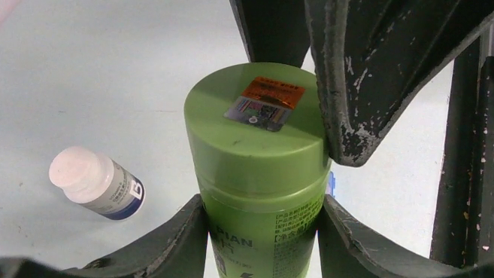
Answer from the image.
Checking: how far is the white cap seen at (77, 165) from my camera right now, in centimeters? 27.6 centimeters
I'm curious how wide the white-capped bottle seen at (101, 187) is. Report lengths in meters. 0.048 meters
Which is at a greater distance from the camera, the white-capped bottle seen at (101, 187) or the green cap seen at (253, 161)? the white-capped bottle
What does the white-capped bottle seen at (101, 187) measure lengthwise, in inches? 3.6 inches
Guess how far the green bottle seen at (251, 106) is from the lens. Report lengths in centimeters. 9.9 centimeters
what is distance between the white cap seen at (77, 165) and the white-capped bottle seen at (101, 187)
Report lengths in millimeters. 27 millimeters
